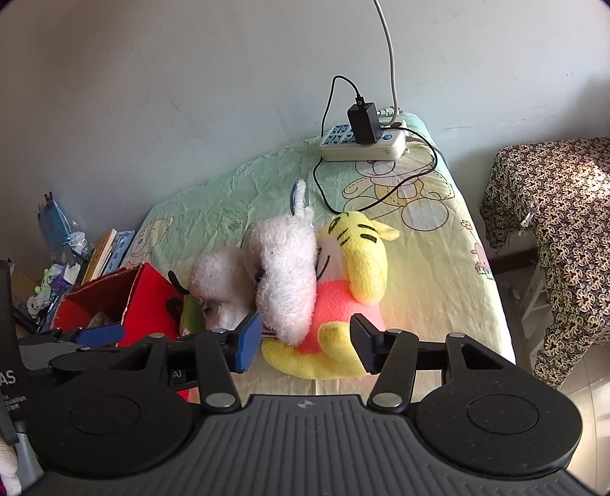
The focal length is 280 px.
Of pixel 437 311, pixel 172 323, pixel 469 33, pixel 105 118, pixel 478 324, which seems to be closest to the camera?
pixel 478 324

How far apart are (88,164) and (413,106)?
94.3 centimetres

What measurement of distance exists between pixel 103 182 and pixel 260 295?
0.849 m

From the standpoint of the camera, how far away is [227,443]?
4.3cm

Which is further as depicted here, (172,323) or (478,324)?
(172,323)

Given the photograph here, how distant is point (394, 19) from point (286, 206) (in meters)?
0.444

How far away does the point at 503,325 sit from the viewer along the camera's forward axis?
9.32 inches

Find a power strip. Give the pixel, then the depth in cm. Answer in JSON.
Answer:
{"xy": [362, 149], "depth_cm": 47.2}

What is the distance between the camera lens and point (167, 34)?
0.432 meters

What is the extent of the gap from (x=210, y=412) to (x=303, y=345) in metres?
0.198

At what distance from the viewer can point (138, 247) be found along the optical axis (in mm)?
658

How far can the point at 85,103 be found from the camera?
1.727ft

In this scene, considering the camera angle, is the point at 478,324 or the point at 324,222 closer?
the point at 478,324

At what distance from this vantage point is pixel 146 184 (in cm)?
74.9

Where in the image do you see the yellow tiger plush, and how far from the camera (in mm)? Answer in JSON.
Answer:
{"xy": [343, 290], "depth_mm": 246}

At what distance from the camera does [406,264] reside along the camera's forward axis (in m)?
0.329

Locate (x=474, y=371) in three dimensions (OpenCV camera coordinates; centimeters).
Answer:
(4.5, 3.3, 6.1)

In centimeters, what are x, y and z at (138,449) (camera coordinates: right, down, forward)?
(-3.1, 3.7, 3.6)

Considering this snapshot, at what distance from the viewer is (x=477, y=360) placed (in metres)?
0.071
